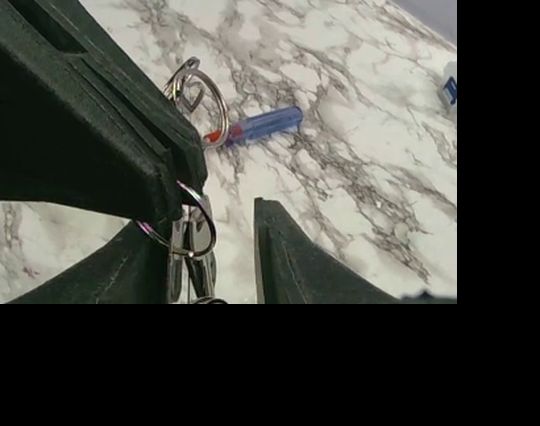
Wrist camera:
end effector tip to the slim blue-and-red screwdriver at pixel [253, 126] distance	40.7 cm
